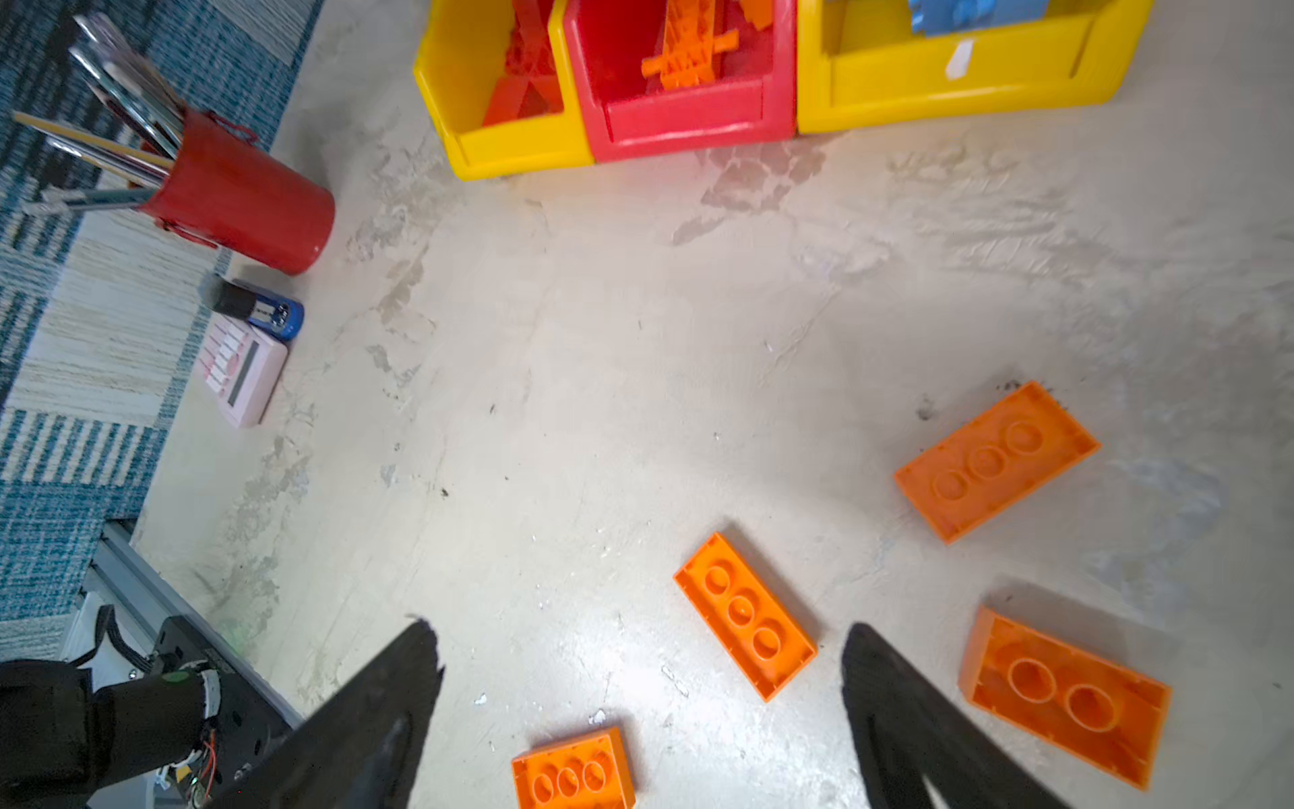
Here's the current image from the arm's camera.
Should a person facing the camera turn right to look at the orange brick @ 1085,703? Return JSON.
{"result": "no"}

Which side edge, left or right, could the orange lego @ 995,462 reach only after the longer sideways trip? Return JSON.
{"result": "left"}

